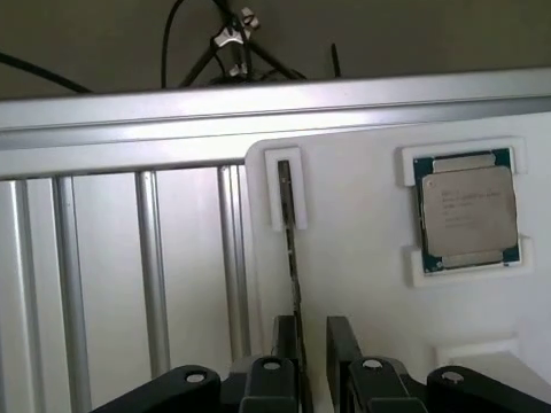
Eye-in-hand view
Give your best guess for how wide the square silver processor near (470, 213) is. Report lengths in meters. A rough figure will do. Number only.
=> 0.04
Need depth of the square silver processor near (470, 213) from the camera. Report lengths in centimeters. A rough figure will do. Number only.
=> 20
